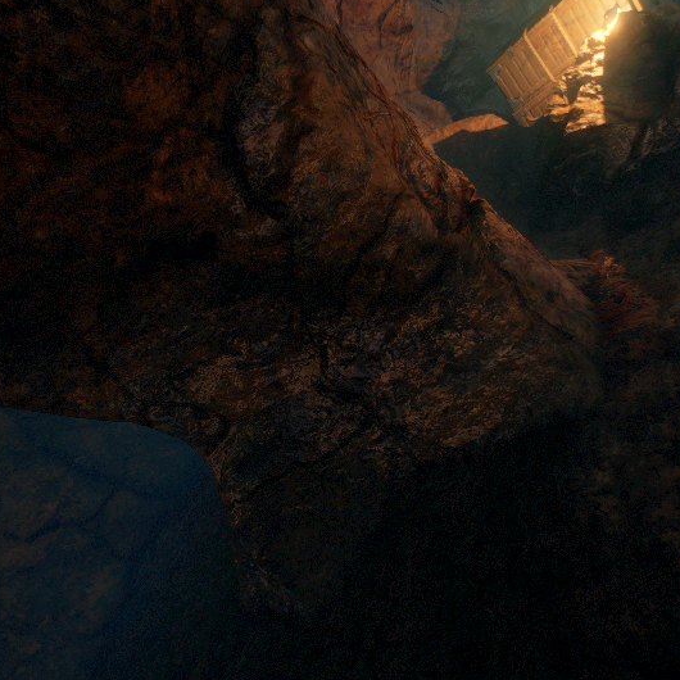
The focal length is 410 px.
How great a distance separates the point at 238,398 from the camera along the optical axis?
12.6 ft

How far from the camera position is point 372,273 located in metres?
2.94

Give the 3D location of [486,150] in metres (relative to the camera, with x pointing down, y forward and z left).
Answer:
(-3.13, 6.91, -2.44)

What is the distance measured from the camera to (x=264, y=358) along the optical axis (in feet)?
12.2

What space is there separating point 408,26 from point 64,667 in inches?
455

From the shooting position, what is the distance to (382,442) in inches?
144

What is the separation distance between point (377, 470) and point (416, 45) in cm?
867

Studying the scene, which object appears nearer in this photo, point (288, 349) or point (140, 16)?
point (140, 16)

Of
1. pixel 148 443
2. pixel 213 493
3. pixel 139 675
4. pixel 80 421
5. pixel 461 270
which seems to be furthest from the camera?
pixel 148 443

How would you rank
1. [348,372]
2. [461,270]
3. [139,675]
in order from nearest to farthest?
[461,270], [348,372], [139,675]

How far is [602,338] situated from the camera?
10.5 feet

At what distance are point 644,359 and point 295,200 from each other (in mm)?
2578

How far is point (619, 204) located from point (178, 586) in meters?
7.51

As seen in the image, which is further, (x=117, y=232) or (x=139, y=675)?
(x=139, y=675)

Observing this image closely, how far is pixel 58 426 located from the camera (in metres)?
8.93

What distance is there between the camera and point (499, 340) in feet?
10.0

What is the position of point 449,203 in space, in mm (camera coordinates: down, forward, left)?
(-1092, 3327, -881)

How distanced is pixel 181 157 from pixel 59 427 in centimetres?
890

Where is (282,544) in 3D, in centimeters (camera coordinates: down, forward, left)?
(186, 368, 52)

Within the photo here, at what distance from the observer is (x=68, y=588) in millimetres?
6915

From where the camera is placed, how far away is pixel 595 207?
5.02 meters

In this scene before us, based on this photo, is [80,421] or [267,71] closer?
[267,71]

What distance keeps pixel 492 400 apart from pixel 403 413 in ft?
2.35
